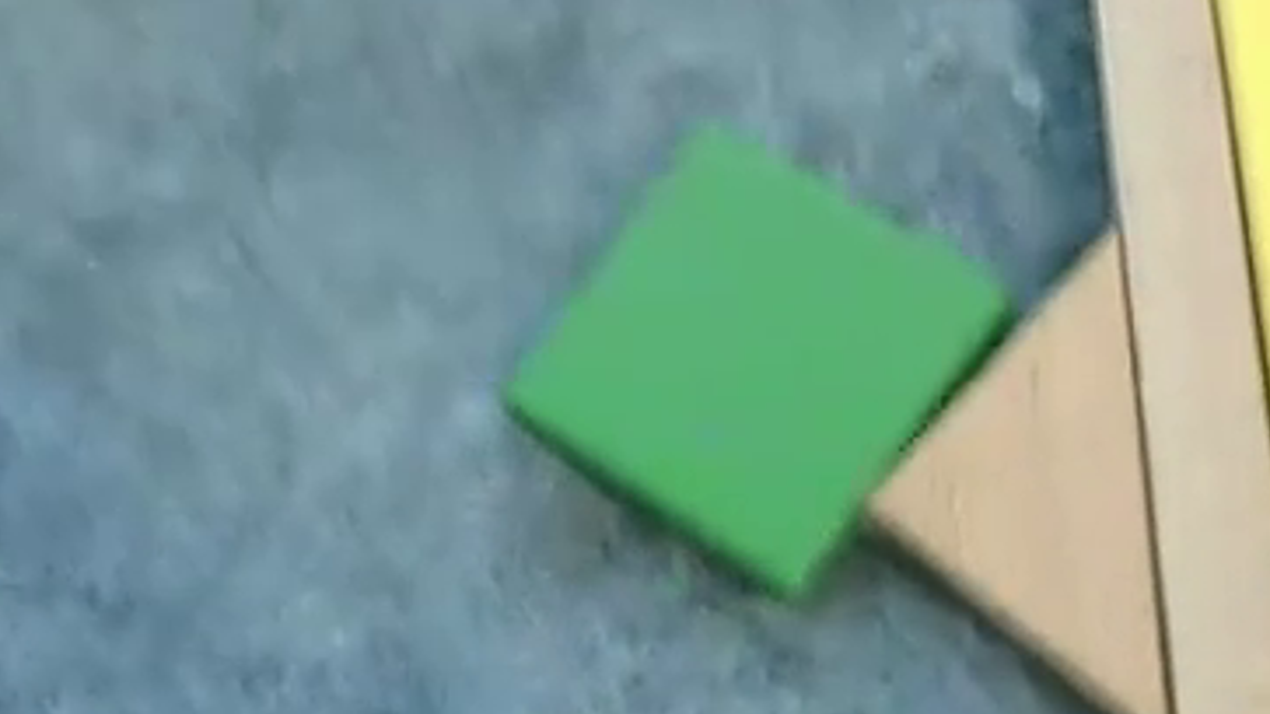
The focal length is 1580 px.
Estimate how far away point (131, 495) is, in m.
0.180
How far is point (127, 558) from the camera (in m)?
0.178
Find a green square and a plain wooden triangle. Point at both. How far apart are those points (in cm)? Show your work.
Green square: at (753, 348), depth ≈ 15.2 cm
Plain wooden triangle: at (1051, 502), depth ≈ 14.2 cm
Offset across the image ≈ 3.0 cm
Depth offset = 15.2 - 14.2 = 1.0 cm
Straight-line distance = √(offset across the image² + depth offset²) = √(3.0² + 1.0²) = 3.2 cm
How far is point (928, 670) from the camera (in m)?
0.151
